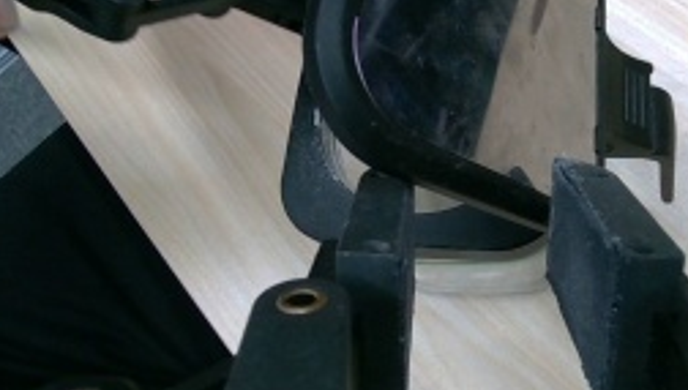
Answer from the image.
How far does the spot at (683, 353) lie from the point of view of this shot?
2.5 inches
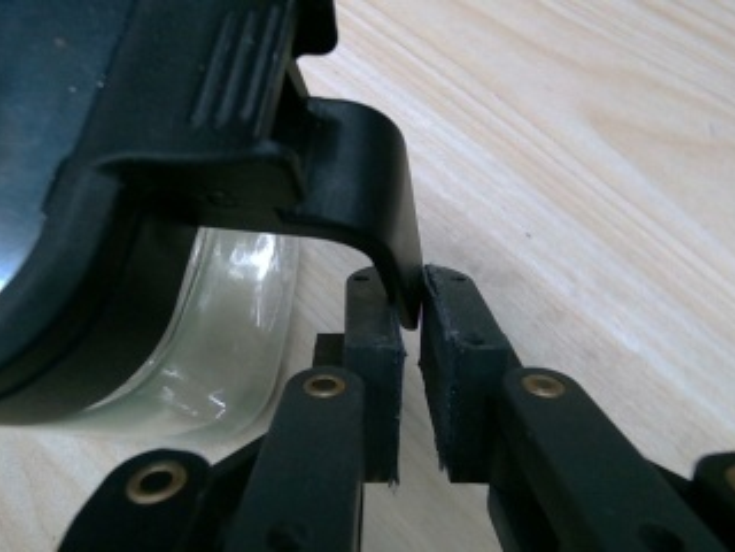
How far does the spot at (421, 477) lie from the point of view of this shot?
4.7 inches
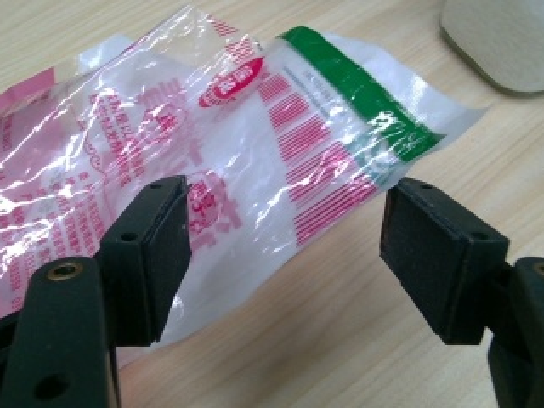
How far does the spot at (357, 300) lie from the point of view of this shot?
5.4 inches
